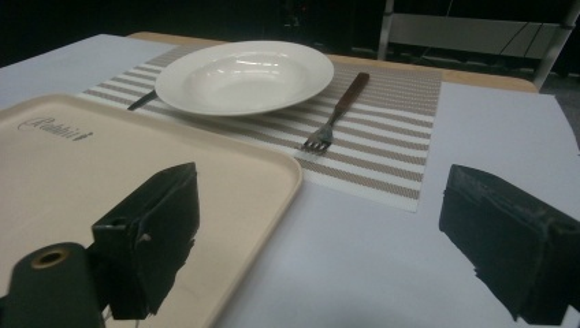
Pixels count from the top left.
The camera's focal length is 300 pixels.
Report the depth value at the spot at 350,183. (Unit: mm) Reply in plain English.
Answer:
The spot at 350,183 sits about 253 millimeters away.
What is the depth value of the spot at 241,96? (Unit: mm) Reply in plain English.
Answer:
Looks like 367 millimeters.
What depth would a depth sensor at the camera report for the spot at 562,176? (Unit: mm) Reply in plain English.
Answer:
It's roughly 250 millimeters from the lens.
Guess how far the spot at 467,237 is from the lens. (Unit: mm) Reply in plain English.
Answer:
Maybe 83 millimeters.
